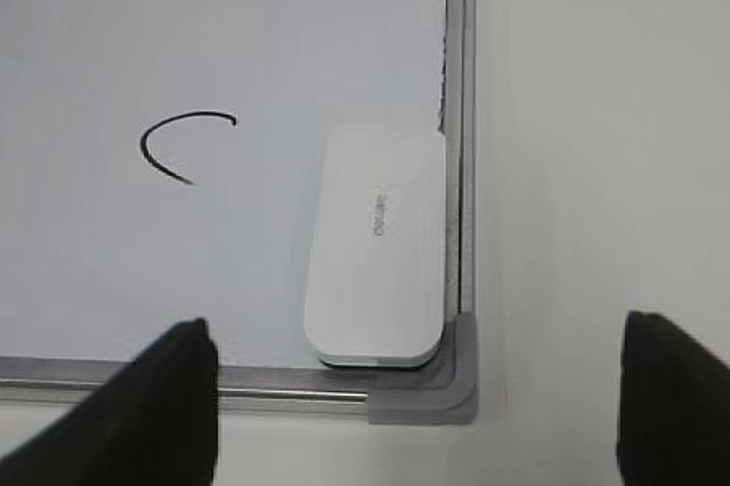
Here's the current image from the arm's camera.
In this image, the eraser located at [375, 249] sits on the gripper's left.
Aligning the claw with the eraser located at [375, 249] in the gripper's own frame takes 1.5 centimetres to the left and 10.4 centimetres down.
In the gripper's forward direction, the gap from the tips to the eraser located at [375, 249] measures 24.1 centimetres.
